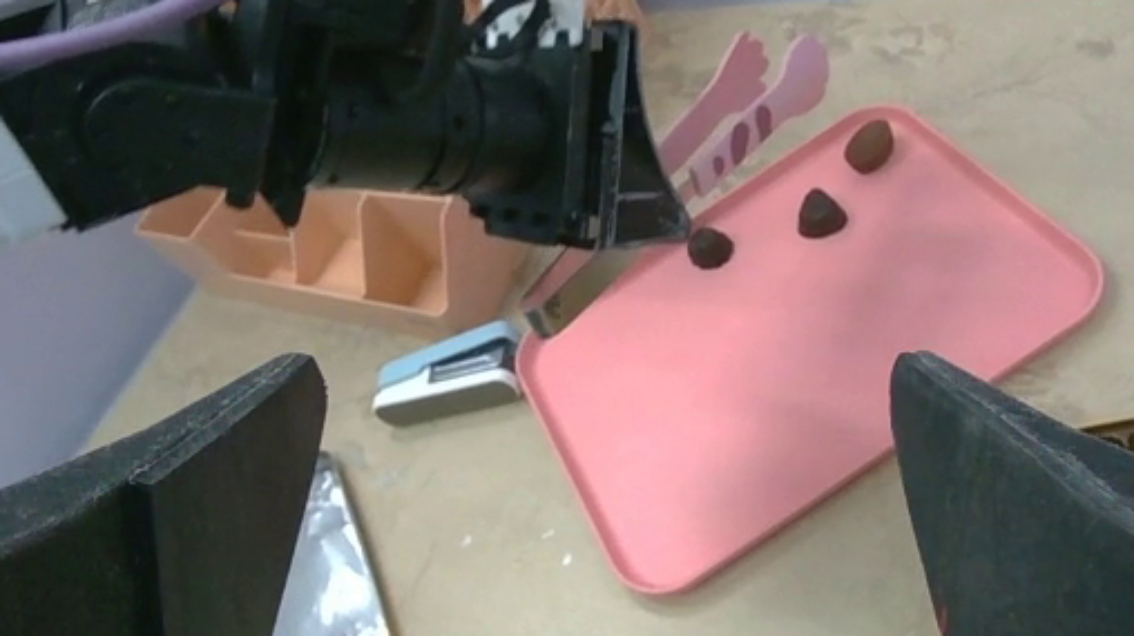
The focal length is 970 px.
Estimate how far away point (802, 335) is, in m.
0.57
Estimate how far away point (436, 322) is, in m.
0.66
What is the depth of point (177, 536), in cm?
10.0
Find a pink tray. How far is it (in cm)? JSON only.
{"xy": [704, 389], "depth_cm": 57.4}
